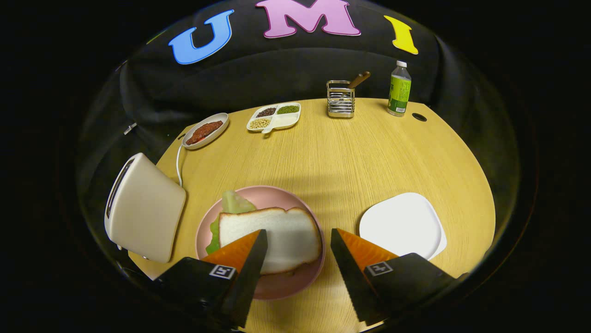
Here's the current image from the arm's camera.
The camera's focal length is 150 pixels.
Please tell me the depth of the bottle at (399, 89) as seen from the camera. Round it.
29 cm
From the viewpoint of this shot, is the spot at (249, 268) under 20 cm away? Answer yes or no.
yes
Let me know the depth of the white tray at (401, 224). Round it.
18 cm
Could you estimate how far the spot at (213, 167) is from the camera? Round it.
35 cm
